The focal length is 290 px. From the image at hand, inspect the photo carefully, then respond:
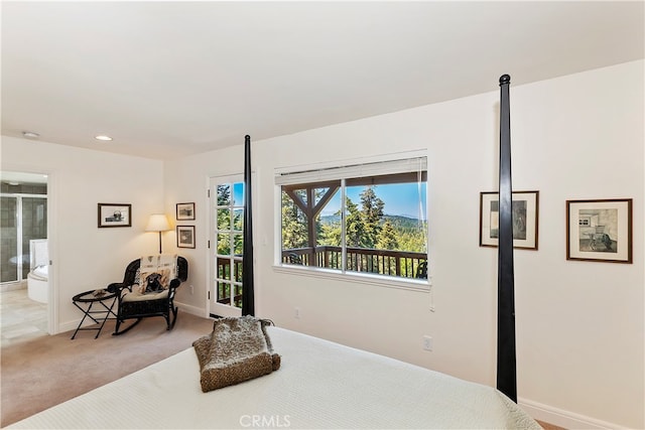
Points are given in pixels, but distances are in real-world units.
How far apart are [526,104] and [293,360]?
228cm

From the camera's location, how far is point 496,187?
2.15 meters

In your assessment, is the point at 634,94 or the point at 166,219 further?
the point at 166,219

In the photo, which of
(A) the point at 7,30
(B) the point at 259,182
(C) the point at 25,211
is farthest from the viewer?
(C) the point at 25,211

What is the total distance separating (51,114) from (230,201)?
1.97 m

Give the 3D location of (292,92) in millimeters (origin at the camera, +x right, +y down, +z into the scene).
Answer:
(-222, -919, 2184)

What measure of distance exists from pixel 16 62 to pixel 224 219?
2616mm

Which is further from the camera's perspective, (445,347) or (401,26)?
(445,347)

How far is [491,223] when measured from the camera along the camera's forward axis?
2.17m

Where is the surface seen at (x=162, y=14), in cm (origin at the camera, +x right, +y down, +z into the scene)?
(-72, -90, 132)

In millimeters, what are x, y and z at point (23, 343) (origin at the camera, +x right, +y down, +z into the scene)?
(-3372, 1456, 3297)

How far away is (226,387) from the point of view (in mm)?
1333

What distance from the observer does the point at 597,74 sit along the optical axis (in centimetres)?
184

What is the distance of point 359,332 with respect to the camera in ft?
9.27

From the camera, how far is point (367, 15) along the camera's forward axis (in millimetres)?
1355

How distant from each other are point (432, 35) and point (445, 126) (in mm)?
976

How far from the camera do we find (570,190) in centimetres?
192

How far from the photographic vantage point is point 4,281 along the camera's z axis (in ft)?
18.8

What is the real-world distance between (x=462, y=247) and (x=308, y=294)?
5.42ft

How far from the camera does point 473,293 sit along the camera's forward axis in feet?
7.39

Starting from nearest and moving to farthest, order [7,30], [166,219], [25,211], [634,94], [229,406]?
[229,406]
[7,30]
[634,94]
[166,219]
[25,211]

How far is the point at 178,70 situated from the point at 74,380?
9.06 feet
